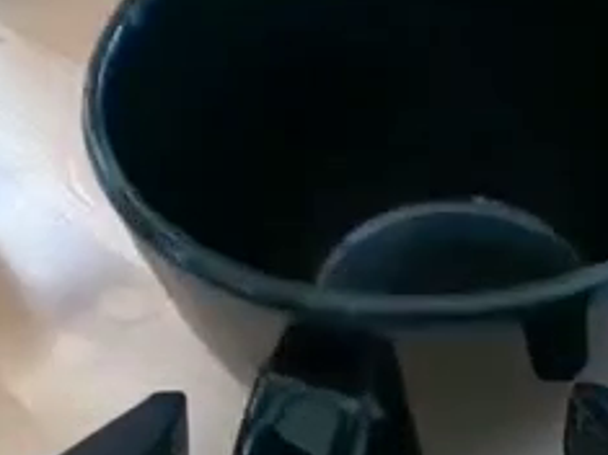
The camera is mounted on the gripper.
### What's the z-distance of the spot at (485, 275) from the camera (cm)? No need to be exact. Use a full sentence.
In camera coordinates, the spot at (485, 275) has a depth of 20 centimeters.

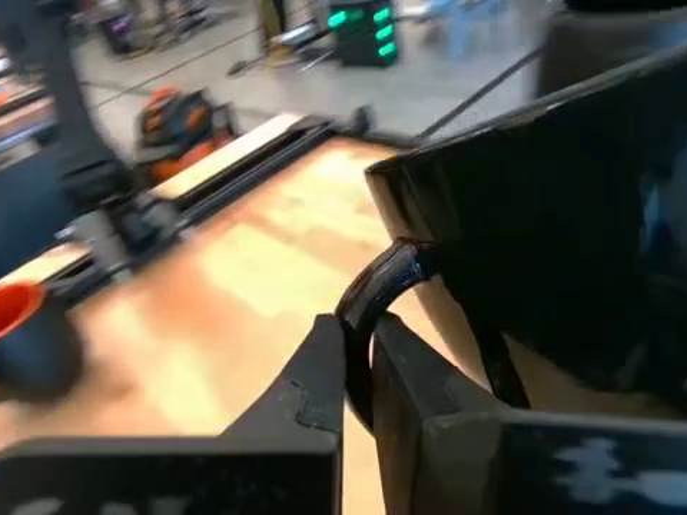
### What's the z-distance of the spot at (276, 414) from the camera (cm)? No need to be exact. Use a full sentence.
In camera coordinates, the spot at (276, 414) has a depth of 6 centimeters.

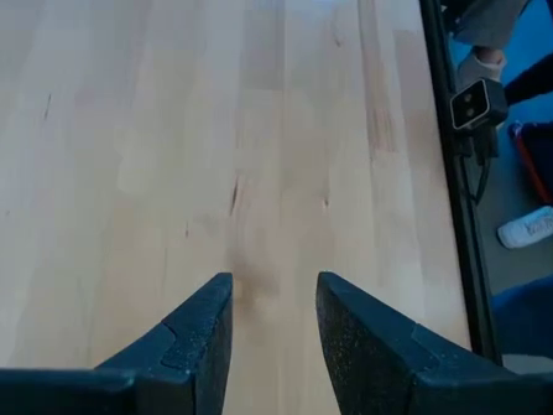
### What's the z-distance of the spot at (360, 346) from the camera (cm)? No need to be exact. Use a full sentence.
In camera coordinates, the spot at (360, 346) has a depth of 8 centimeters.

